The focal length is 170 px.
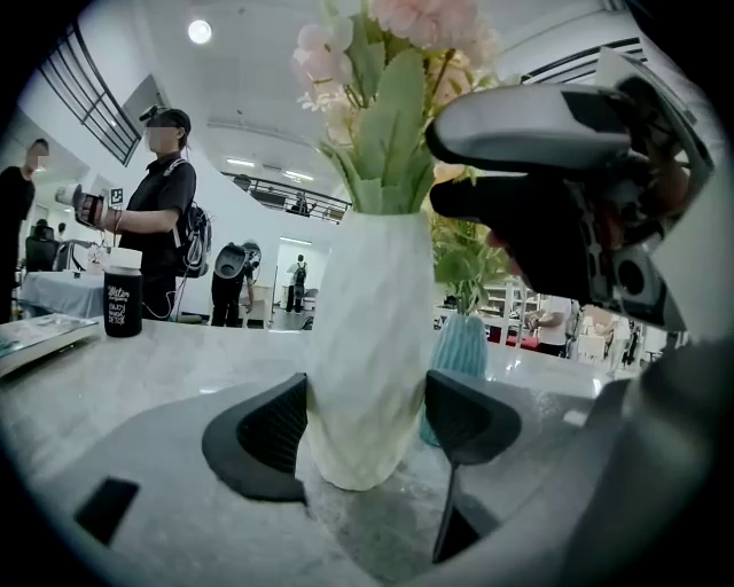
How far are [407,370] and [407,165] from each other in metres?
0.095

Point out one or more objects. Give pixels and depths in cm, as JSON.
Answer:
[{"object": "white ribbed vase", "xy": [373, 345], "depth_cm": 7.3}, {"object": "teal vase", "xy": [459, 357], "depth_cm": 12.3}]

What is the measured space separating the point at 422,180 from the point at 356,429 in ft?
0.420

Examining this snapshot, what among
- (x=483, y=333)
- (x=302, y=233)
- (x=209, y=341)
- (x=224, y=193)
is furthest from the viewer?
(x=302, y=233)

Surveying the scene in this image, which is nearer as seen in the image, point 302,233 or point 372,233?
point 372,233

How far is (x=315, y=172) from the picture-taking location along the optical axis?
604.6cm

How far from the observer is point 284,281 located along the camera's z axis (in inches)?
194.56

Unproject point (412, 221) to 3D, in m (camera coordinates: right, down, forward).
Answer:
(0.021, -0.032, 0.078)

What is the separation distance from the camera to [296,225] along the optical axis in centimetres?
450.4

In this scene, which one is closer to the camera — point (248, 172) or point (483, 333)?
point (483, 333)

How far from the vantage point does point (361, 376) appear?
0.072 m

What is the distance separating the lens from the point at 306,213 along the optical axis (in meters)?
4.866

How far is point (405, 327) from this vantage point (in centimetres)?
7.6

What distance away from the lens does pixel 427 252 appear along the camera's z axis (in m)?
0.082

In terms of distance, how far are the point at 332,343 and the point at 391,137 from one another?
0.095m

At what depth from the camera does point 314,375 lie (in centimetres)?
7.7

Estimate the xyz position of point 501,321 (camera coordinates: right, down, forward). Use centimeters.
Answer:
(120.7, 29.8, 131.7)

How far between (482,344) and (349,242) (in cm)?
13.2
